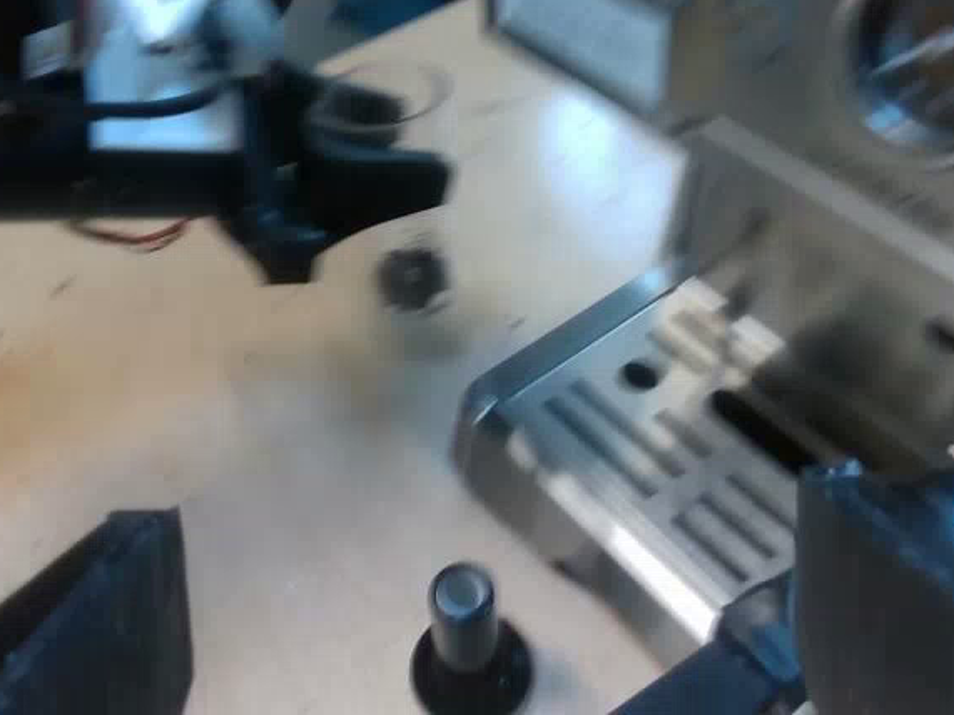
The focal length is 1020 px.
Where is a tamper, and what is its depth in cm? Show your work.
Pixel: (466, 649)
Opposite edges: (420, 638), (520, 638)
Size in the image = 520 − 420 = 100 px
Physical size ≈ 4.1 cm
Depth = focal length × physical size / size in the image = 1020 × 4.1 / 100 = 41.8 cm
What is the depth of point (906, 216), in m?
0.23
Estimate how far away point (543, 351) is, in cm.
47.4
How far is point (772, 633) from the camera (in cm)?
25.5
